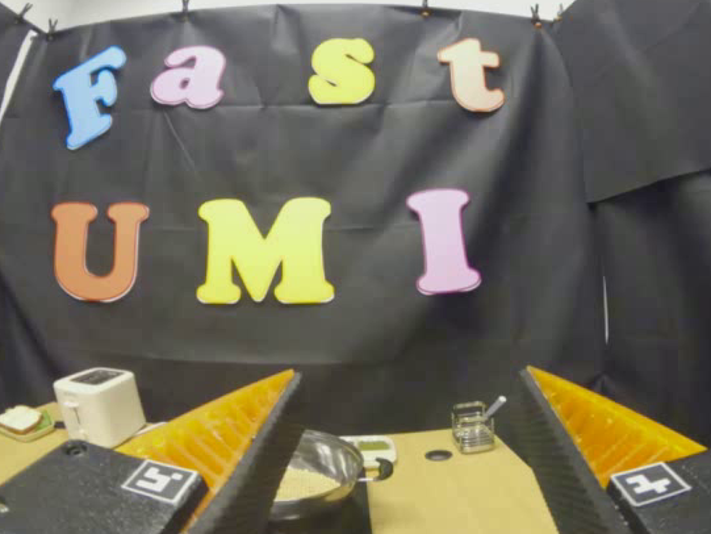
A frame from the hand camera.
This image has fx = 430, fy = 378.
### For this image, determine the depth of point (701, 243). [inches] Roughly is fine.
around 26 inches

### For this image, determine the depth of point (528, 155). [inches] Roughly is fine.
around 44 inches

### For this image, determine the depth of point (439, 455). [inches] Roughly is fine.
around 30 inches

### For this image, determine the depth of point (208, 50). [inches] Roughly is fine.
around 45 inches

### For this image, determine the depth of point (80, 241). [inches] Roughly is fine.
around 40 inches

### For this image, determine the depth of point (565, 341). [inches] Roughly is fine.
around 40 inches

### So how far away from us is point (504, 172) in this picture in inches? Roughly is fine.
around 43 inches

